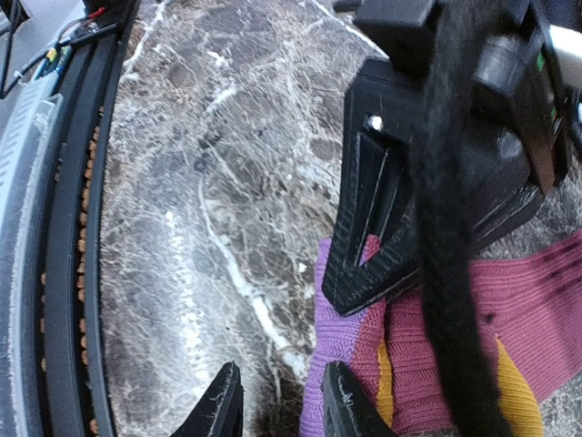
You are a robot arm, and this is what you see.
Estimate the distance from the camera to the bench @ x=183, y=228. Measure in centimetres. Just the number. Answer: 14.6
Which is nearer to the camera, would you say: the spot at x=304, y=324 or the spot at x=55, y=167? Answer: spot at x=304, y=324
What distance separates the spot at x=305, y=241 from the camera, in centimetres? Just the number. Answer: 13.9
